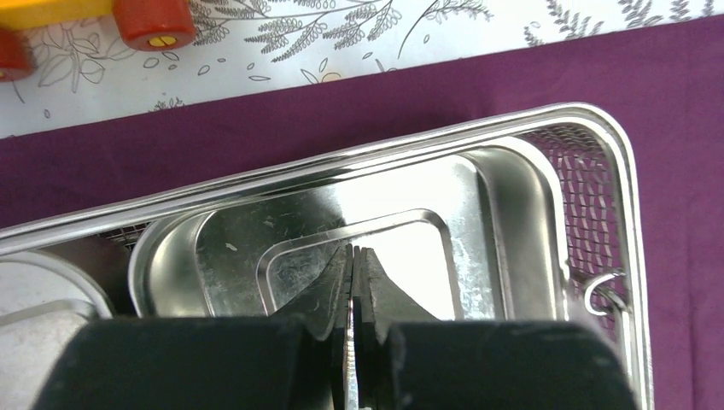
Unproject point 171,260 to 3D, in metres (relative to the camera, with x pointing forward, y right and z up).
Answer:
(0.145, -0.077, -0.021)

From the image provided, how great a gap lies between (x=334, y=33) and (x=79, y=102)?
0.113m

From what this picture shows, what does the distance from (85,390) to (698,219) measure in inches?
11.51

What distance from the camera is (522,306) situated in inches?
7.17

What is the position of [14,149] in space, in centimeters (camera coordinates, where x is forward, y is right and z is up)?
(15.2, -14.6, 2.5)

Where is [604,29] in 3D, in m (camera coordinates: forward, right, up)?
(0.189, 0.125, 0.094)

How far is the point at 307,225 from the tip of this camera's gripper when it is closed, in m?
0.036

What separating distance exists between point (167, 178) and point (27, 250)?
0.204 ft

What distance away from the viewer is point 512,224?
0.560 ft

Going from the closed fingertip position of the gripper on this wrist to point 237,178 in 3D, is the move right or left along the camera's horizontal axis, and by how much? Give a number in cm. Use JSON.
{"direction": "left", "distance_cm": 3.4}

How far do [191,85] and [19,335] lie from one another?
0.424 feet

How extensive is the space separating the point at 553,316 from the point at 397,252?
2.96 inches

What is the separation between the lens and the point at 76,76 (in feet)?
0.501

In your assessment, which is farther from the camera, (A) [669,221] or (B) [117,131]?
(A) [669,221]

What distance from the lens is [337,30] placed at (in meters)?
0.167

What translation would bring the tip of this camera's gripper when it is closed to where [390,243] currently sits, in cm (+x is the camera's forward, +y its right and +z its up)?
(3.1, 1.5, 0.2)

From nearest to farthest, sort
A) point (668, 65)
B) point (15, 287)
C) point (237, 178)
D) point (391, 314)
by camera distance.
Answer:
1. point (391, 314)
2. point (237, 178)
3. point (15, 287)
4. point (668, 65)

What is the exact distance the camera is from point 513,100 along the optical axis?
0.608 ft

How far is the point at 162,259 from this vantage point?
13.4cm

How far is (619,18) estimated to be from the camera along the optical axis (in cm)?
19.0

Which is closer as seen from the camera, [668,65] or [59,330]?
[59,330]

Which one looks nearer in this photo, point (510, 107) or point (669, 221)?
point (510, 107)

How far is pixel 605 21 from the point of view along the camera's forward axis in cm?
18.9

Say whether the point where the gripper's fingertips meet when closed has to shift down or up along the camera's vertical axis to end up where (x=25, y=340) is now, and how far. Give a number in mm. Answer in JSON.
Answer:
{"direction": "down", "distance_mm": 37}

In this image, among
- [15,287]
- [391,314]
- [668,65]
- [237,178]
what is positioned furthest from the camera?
[668,65]

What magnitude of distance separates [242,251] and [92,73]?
0.098 m

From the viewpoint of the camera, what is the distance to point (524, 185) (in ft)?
0.503
